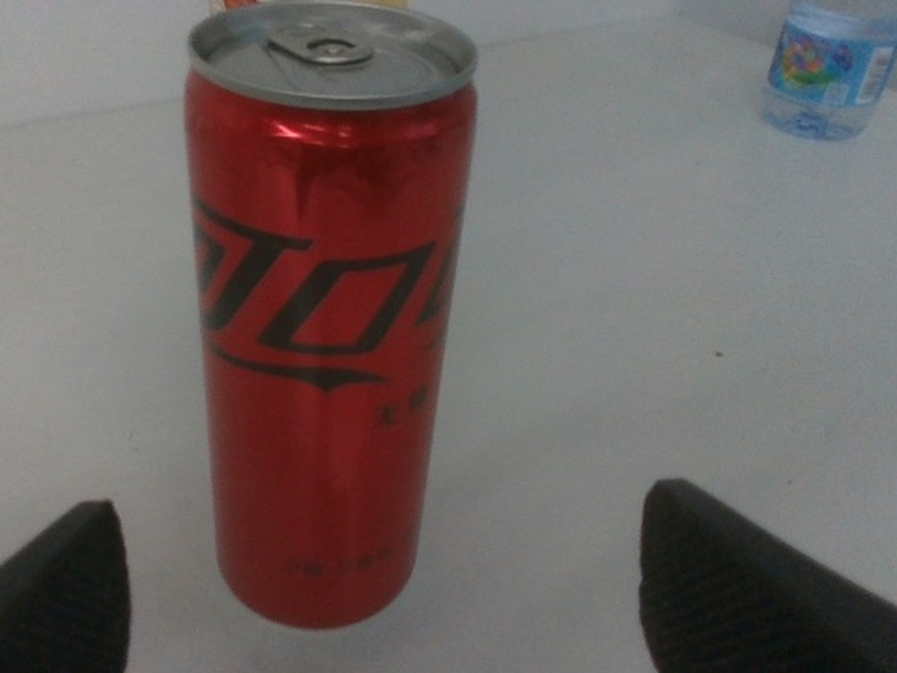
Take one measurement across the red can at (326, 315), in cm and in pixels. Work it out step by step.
Physical size ≈ 5.3 cm
Endpoints: (200, 315), (447, 315)
Apparent size = 447 - 200 = 247 px
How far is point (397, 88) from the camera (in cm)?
14.1
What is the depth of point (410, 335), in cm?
17.3
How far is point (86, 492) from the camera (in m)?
0.26
